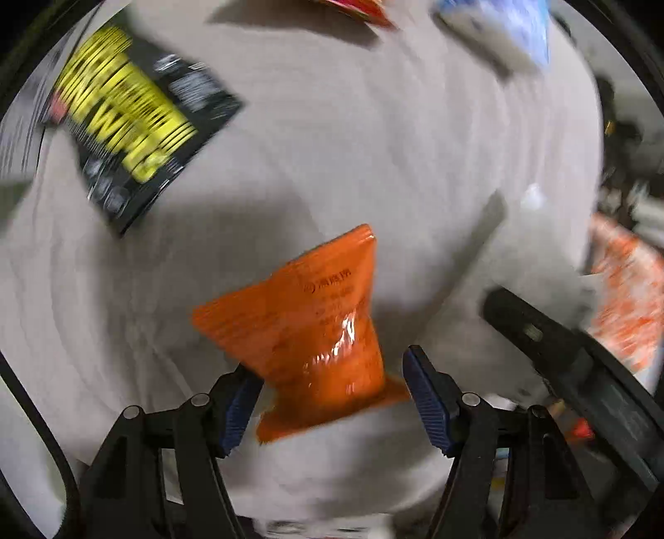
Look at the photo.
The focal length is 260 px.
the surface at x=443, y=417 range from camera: 6.5 cm
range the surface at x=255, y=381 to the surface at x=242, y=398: 1.0 cm
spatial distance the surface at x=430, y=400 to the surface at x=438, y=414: 0.7 cm
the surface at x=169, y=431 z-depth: 5.4 cm
